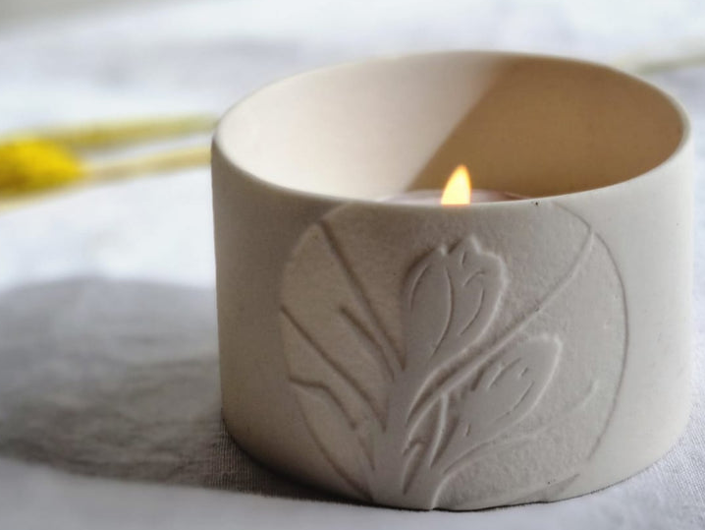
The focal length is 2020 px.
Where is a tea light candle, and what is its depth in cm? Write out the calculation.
Position in the image: (454, 193)
Edges: (384, 199), (522, 195)
Size in pixels = √((522 − 384)² + (199 − 195)²) = 138 px
Actual size ≈ 2.4 cm
Depth = focal length × actual size / size in pixels = 2020 × 2.4 / 138 = 35.1 cm
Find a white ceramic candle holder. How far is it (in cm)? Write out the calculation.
Position in the image: (454, 285)
Edges: (221, 277), (687, 277)
Size in pixels = 687 − 221 = 466 px
Actual size ≈ 7.2 cm
Depth = focal length × actual size / size in pixels = 2020 × 7.2 / 466 = 31.2 cm
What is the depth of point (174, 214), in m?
0.44
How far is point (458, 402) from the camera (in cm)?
30.8
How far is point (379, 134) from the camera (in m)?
0.38
